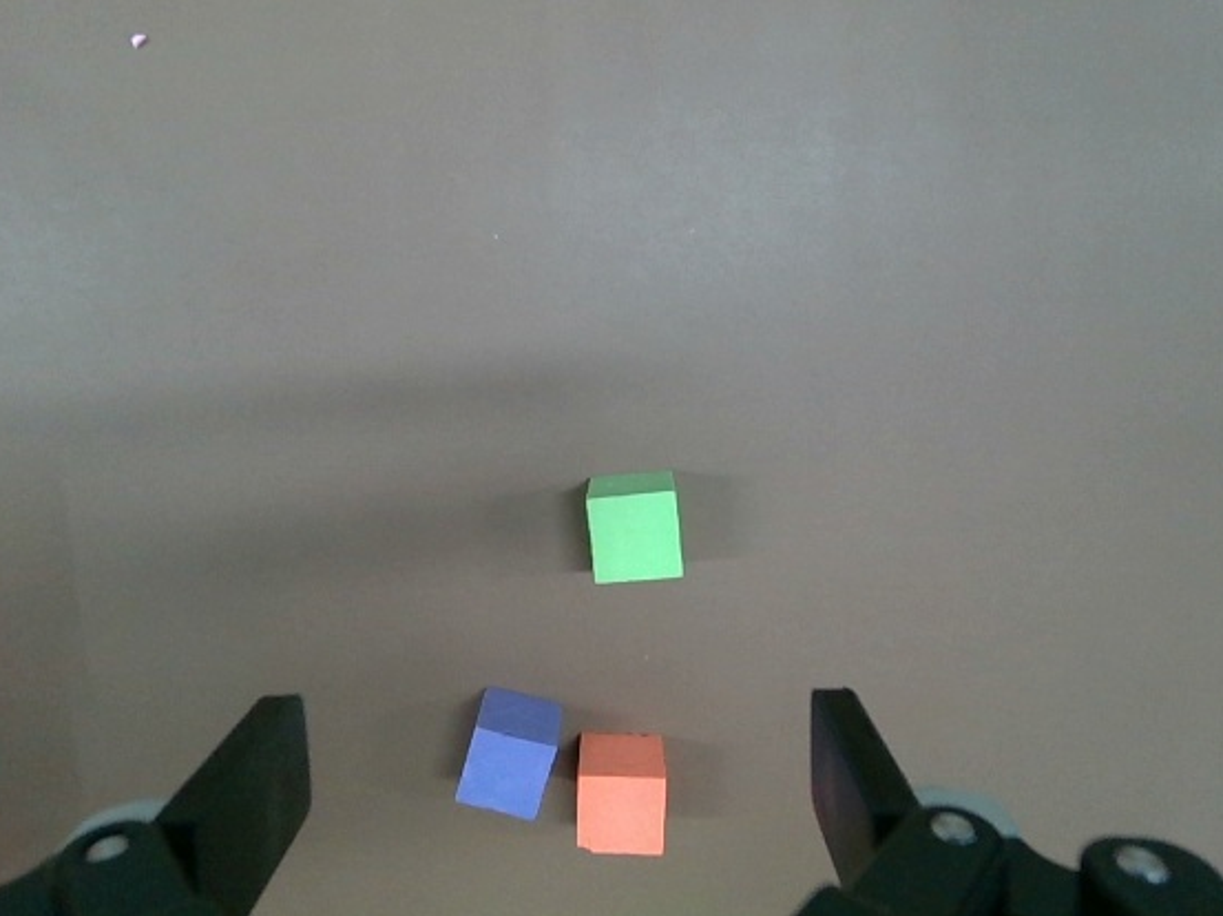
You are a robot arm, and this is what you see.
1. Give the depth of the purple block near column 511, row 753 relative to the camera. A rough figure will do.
59 centimeters.
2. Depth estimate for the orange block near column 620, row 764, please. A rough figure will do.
62 centimeters.
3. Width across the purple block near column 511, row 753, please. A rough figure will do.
6 centimeters.
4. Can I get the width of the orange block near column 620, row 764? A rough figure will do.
6 centimeters.
